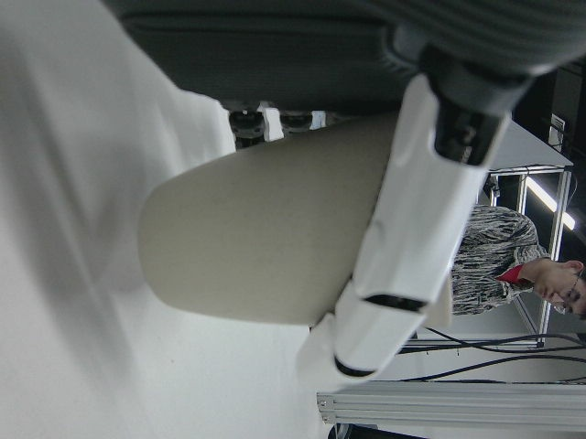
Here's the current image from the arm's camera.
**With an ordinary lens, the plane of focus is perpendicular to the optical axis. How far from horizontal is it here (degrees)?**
79°

